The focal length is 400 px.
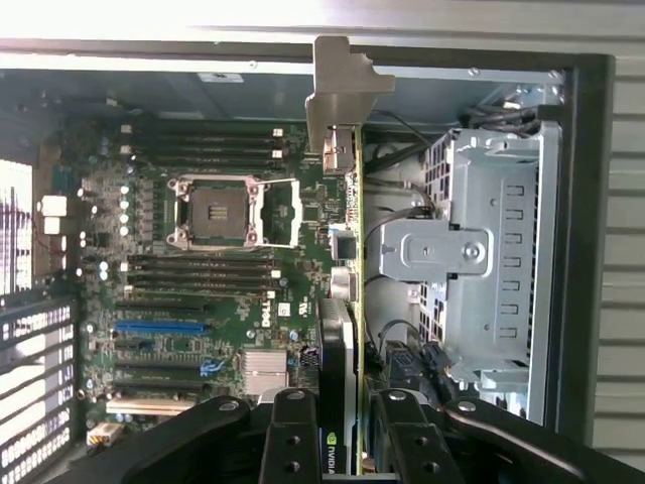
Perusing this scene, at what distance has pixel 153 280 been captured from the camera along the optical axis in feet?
1.29

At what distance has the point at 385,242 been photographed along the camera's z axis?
0.32 meters

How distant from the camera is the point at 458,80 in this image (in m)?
0.25

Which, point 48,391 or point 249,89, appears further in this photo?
point 48,391

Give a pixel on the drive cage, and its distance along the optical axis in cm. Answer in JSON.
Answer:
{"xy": [484, 262], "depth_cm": 31.5}

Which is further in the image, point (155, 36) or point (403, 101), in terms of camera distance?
point (155, 36)

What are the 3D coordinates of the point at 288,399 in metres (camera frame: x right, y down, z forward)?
(-0.009, 0.040, 0.104)

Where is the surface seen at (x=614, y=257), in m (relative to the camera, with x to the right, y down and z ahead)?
(0.294, 0.011, 0.394)

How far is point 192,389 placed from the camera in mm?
399

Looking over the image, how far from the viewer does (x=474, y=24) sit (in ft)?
1.30

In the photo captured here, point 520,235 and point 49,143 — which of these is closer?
point 520,235

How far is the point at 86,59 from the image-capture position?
245mm

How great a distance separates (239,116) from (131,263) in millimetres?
178

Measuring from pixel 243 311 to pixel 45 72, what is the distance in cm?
25.2

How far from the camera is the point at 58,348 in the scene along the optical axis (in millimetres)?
375

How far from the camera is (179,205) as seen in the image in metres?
0.39

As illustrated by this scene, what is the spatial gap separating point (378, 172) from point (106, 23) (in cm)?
32.1

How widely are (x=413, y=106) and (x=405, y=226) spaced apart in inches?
3.84
